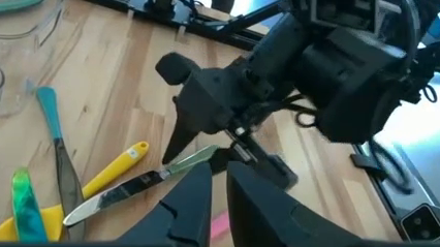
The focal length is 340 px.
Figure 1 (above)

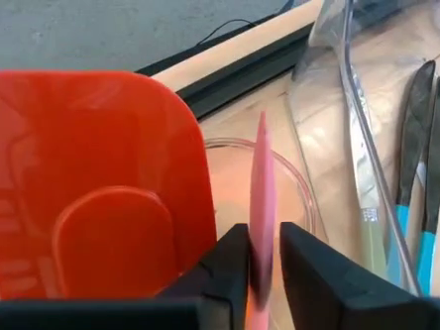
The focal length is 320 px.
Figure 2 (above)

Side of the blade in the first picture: left.
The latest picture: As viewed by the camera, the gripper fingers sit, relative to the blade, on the left.
